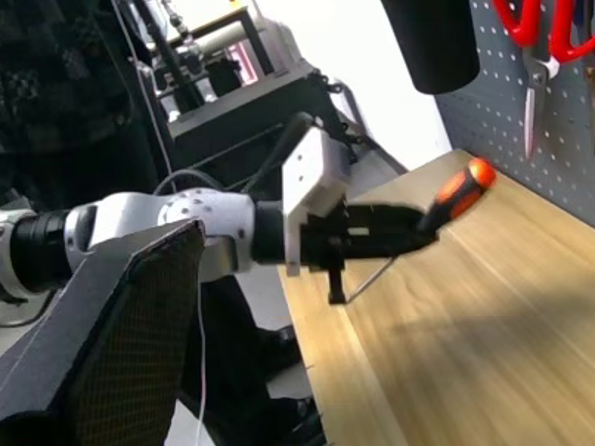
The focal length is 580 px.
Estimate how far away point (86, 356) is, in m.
0.062
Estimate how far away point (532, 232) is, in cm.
56.4
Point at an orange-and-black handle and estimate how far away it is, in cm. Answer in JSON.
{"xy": [465, 189], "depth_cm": 45.1}
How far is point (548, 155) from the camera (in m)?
0.554
